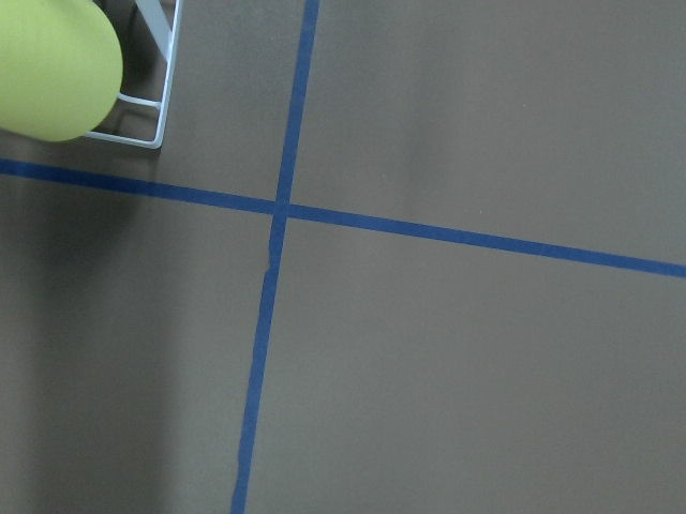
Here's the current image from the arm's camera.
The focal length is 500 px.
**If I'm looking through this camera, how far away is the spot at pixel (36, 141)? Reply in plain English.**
Looks like 33 cm.

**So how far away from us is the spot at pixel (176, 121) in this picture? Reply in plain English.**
It's roughly 34 cm from the lens.

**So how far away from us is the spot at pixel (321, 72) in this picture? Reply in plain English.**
Somewhere near 36 cm.

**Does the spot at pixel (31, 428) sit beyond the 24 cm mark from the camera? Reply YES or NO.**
YES

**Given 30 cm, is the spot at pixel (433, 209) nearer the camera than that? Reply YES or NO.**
NO

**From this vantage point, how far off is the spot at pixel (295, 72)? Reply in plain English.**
That's 35 cm.

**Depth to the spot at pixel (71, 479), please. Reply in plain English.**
Depth: 33 cm.

